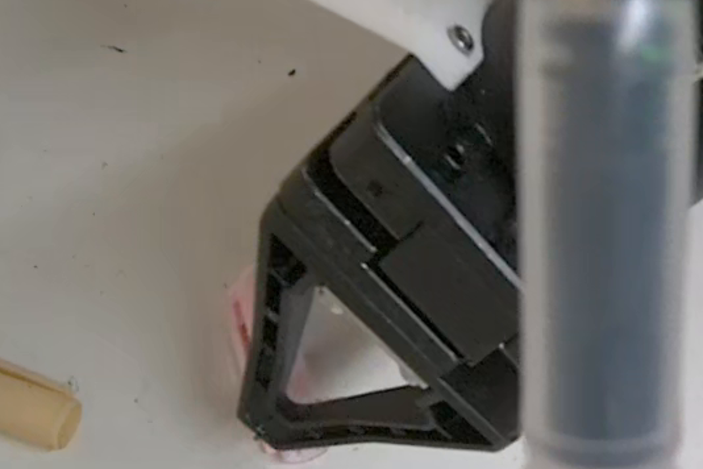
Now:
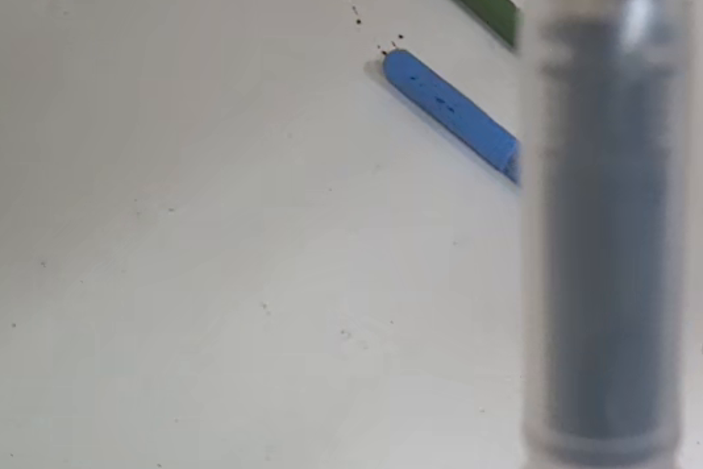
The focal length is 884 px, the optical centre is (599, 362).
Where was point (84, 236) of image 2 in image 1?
hidden
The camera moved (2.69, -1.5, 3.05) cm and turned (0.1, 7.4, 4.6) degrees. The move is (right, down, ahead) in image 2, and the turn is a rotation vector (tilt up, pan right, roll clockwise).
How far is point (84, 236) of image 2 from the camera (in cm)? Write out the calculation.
In image 1: hidden, so can't triangulate
Depth ≈ 25.9 cm
